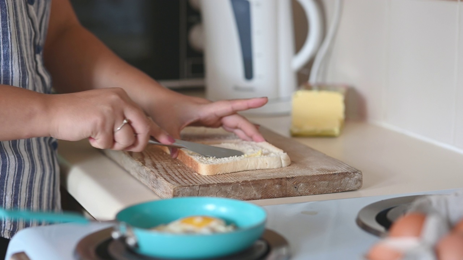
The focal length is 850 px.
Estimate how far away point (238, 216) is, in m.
0.708
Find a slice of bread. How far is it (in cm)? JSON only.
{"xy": [232, 163], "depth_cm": 90.2}
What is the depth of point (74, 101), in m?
0.869
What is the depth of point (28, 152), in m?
0.987
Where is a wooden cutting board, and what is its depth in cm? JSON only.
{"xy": [242, 182], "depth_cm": 86.1}
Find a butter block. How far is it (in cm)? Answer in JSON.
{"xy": [317, 113], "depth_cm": 117.2}
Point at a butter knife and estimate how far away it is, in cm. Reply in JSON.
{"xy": [202, 149], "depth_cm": 93.9}
